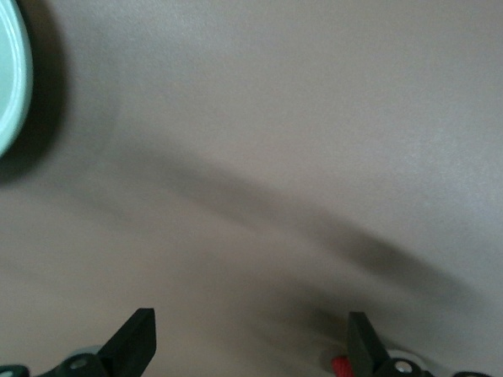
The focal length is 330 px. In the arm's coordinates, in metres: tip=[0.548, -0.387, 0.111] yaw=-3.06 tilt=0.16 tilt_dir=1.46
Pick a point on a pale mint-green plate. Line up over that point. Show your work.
Pale mint-green plate: pixel (15, 56)
Going straight down, the gripper lands at: (264, 247)
Offset right in the image: about -0.162 m
Offset up in the image: about 0.148 m
Image right, in the arm's axes = (cos(yaw), sin(yaw)) = (cos(-3.06), sin(-3.06)) = (-0.997, -0.082)
Image up, in the arm's axes = (-sin(yaw), cos(yaw)) = (0.082, -0.997)
Move = offset right * image right + offset up * image up = -0.162 * (-0.997, -0.082) + 0.148 * (0.082, -0.997) = (0.174, -0.134) m
Goal = tip + move = (0.548, -0.387) + (0.174, -0.134) = (0.722, -0.521) m
Distance to move = sqrt(0.174^2 + (-0.134)^2) = 0.220 m
Lined up before the move (within 0.02 m)? 0.220 >= 0.02, so no
